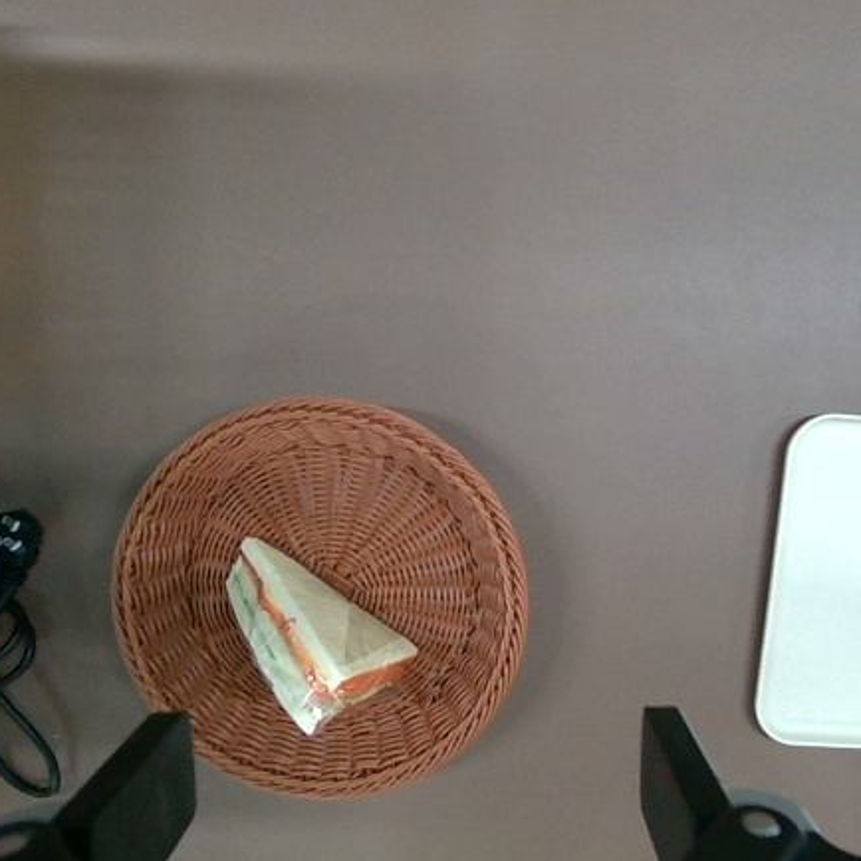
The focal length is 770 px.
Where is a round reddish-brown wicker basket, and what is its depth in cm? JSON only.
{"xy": [338, 483], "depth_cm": 56.8}
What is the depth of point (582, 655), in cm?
60.9
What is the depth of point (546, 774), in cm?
62.3
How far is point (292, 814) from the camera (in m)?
0.625
